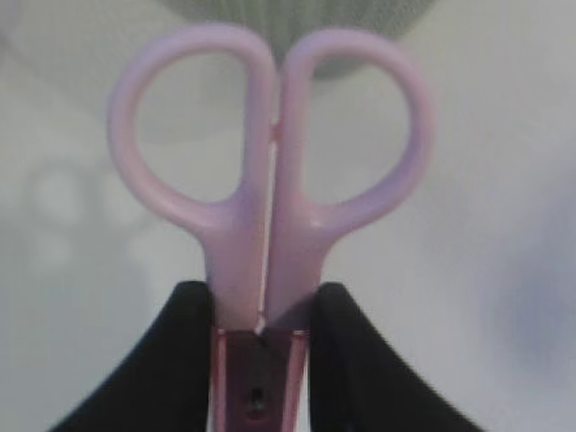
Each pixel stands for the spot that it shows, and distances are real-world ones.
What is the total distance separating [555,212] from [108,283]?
196mm

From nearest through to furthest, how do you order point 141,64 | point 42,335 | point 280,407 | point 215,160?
point 141,64
point 280,407
point 42,335
point 215,160

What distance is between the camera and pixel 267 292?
0.367ft

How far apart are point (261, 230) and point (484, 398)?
0.633ft

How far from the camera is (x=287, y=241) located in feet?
0.353

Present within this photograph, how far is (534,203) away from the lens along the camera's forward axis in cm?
29.3

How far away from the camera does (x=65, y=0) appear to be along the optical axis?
1.010 feet

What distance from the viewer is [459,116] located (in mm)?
303

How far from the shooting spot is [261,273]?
110mm

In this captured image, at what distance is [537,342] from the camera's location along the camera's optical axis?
0.902 feet

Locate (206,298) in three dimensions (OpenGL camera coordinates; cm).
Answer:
(-1.4, -1.4, -11.1)

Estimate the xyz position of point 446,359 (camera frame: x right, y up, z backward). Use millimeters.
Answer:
(63, -57, -271)

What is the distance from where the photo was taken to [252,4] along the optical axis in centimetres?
27.7

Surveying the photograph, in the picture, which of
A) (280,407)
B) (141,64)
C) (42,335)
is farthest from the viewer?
(42,335)

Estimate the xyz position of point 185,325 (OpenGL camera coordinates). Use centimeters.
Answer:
(-1.6, -1.7, -10.0)

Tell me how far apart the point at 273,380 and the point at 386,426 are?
4.5cm

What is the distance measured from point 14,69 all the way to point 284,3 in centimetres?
13.5

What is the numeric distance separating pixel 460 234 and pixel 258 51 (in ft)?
0.693

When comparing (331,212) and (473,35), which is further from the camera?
(473,35)

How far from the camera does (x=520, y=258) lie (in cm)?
28.5

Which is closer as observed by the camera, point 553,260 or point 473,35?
point 553,260

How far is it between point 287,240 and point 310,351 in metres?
0.019

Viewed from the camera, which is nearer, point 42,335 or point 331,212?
point 331,212
